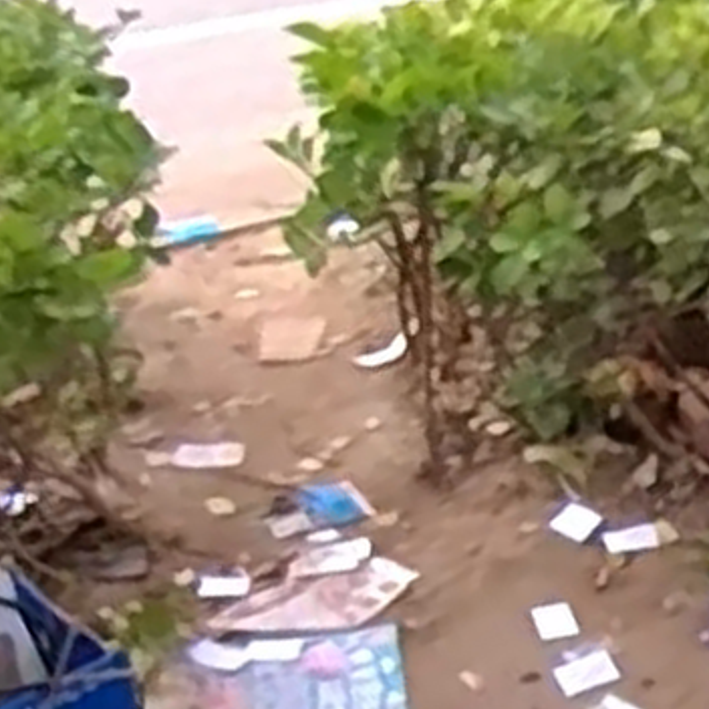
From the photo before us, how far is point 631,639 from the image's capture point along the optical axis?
158.9 centimetres

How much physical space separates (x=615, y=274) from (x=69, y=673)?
30.23 inches

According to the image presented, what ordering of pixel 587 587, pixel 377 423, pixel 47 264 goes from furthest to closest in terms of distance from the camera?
pixel 377 423
pixel 587 587
pixel 47 264

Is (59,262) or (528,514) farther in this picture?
(528,514)

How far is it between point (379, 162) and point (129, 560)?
1.761 feet

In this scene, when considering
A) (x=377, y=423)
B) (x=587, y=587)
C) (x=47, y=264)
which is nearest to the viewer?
(x=47, y=264)

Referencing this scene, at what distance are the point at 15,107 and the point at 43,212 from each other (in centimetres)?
43.1

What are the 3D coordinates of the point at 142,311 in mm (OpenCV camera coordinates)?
(-337, -68, 2558)

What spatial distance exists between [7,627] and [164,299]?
1.324m

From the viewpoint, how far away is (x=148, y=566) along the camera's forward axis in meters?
1.802

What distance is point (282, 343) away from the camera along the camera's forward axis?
8.077 ft

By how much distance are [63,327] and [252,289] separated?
1243mm

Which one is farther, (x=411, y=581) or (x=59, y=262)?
(x=411, y=581)

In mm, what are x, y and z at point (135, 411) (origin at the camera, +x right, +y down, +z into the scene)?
(-296, 78, 2175)

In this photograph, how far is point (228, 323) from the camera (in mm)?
2592

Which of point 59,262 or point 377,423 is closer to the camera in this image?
point 59,262

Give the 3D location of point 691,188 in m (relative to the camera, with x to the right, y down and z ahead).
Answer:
(0.344, -0.169, 1.603)

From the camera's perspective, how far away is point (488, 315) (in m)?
2.178

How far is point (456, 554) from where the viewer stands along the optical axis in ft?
5.849

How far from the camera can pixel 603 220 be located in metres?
1.676

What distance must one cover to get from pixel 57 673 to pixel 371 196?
30.47 inches

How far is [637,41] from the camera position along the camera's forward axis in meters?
1.737

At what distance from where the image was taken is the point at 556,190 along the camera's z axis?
168.7 centimetres
